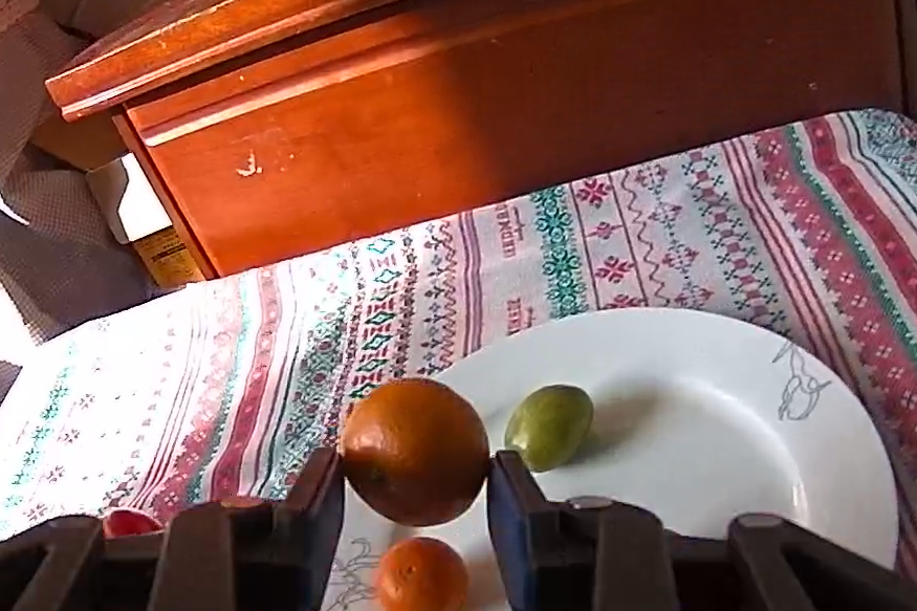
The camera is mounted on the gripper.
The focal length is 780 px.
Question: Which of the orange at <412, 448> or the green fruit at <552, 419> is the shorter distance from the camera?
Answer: orange

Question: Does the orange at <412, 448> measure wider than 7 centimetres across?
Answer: no

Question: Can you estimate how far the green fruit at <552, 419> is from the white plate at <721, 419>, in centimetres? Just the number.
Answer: 6.4

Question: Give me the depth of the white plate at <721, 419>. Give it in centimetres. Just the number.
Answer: 26.8

